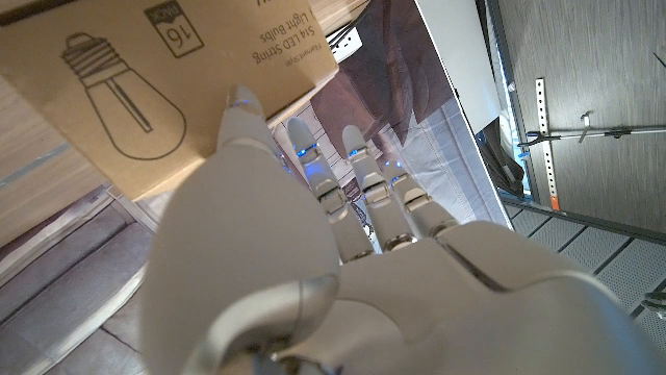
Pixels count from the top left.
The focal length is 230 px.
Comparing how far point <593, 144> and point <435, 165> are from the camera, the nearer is point <435, 165>.
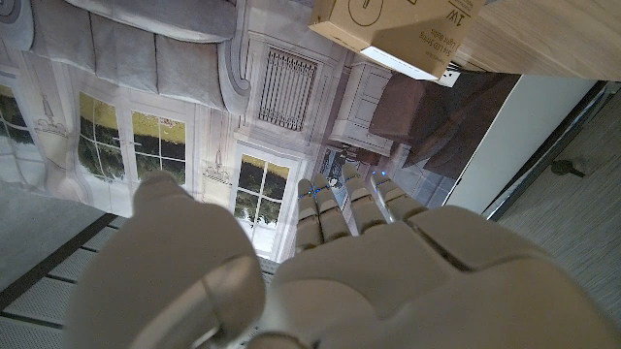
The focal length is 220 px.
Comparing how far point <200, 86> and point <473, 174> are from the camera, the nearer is point <200, 86>.
